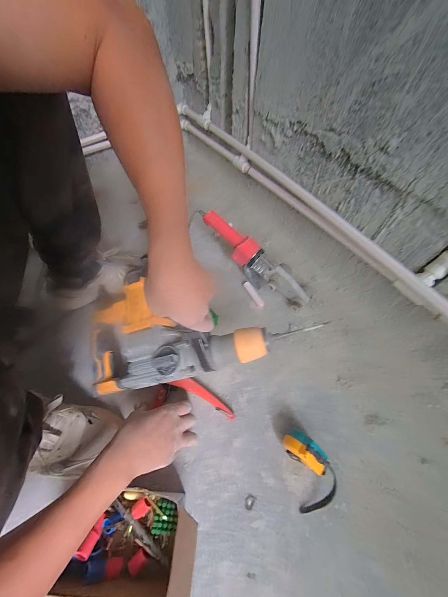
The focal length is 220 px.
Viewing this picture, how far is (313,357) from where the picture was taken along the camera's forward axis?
0.52m

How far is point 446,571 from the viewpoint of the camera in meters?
0.34

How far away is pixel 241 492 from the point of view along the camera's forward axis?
15.50 inches

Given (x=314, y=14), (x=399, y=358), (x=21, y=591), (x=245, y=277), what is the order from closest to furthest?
(x=21, y=591), (x=314, y=14), (x=399, y=358), (x=245, y=277)

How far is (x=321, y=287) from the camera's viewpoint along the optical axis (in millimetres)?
598

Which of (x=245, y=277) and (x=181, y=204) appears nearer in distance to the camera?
(x=181, y=204)

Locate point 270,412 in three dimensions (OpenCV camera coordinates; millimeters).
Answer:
(97, 237, 462)

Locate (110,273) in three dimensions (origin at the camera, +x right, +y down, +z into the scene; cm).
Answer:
(-28.1, -6.1, 54.8)

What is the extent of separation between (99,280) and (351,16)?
0.65m

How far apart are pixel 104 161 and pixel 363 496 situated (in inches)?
47.85

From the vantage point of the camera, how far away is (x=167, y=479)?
40.0cm

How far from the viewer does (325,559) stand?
0.35m

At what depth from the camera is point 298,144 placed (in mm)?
501

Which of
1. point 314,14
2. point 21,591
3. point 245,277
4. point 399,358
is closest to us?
point 21,591

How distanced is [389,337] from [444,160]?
34.9 cm

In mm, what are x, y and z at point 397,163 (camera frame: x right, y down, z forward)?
(275, -214, 351)

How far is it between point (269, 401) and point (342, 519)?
21.1cm

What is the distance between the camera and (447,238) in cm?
34.9

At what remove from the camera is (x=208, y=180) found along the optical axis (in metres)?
0.97

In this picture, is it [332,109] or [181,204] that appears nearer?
[181,204]

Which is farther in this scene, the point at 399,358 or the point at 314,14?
the point at 399,358

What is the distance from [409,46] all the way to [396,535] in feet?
2.37

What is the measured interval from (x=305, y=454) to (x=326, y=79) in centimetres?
65.0
